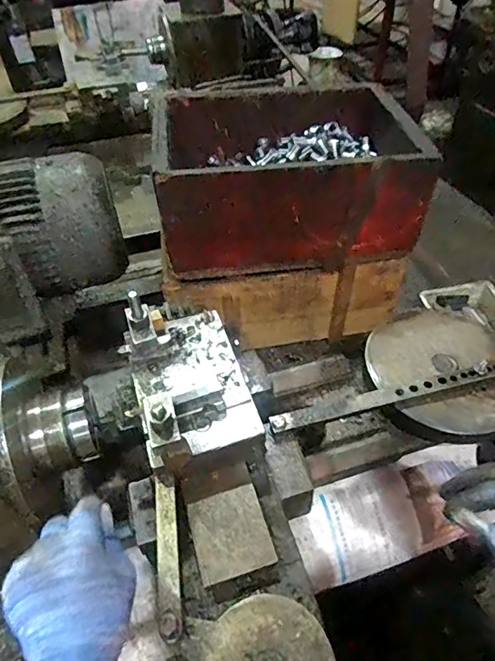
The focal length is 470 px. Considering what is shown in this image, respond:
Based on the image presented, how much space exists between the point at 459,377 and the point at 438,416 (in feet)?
0.197

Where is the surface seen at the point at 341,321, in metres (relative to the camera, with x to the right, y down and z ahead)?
(0.150, -0.014, 0.755)

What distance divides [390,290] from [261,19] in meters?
0.822

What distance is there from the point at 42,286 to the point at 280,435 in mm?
393

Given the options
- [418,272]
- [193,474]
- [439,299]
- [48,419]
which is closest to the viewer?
[48,419]

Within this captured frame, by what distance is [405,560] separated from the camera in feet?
1.855

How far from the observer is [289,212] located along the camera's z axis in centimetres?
60.0

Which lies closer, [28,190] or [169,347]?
[169,347]

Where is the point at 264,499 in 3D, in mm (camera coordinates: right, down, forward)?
(17, 166, 461)

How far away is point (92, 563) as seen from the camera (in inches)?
12.21

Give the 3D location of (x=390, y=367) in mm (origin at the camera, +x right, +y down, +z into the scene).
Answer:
(174, 45, 569)

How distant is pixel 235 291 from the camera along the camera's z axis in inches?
26.64

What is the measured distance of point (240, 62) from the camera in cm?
116.9

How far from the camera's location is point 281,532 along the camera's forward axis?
44.4 centimetres

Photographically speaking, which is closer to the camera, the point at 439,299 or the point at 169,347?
the point at 169,347

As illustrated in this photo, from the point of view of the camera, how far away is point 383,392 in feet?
1.788

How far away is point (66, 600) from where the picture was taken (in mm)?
296

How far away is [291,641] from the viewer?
1.192 feet

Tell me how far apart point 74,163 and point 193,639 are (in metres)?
0.587

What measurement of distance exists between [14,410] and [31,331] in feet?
0.829

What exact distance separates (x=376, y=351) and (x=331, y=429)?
0.113m

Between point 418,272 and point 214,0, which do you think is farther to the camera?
point 214,0

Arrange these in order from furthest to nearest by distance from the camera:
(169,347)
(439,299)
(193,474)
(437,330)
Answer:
(439,299) > (437,330) > (169,347) > (193,474)
